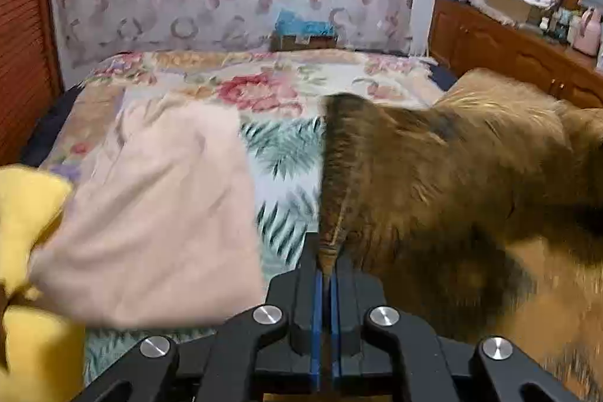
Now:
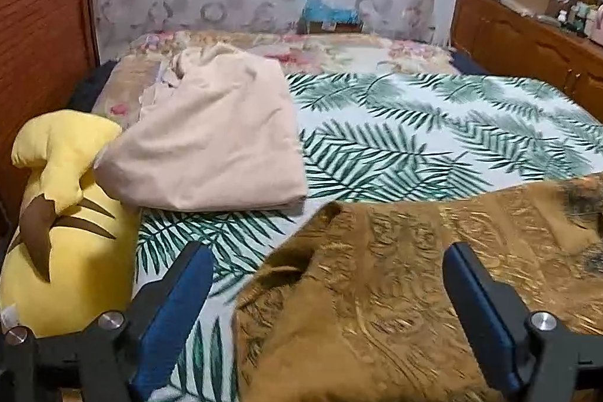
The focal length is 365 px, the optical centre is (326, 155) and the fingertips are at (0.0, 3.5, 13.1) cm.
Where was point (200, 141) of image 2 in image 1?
[139, 241]
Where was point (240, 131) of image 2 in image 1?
[185, 223]
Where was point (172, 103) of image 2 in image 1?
[105, 193]
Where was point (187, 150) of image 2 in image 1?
[126, 254]
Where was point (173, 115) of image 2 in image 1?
[107, 209]
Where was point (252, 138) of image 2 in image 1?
[198, 233]
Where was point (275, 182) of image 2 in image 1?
[226, 293]
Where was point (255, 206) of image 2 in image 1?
[206, 322]
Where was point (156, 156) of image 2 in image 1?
[91, 262]
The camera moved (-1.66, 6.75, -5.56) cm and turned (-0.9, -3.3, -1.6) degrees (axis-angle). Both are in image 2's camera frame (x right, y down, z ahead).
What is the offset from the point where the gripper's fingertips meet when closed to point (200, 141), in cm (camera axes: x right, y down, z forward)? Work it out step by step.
Same point in image 1: (139, 241)
Lens distortion: too large to triangulate
Depth ≈ 30.5 cm
Right of the camera ≈ -11.0 cm
Down from the camera ≈ -1.2 cm
Offset = (right, down, depth) - fingertips = (-11.0, -1.2, 30.5) - (0.0, 3.5, 13.1) = (-11.0, -4.7, 17.4) cm
Between the fingers? no
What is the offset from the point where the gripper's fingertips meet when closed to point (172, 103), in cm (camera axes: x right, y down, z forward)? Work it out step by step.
Same point in image 1: (105, 193)
Lens distortion: too large to triangulate
Depth ≈ 31.4 cm
Right of the camera ≈ -14.2 cm
Down from the camera ≈ -4.9 cm
Offset = (right, down, depth) - fingertips = (-14.2, -4.9, 31.4) - (0.0, 3.5, 13.1) = (-14.2, -8.4, 18.3) cm
Between the fingers? no
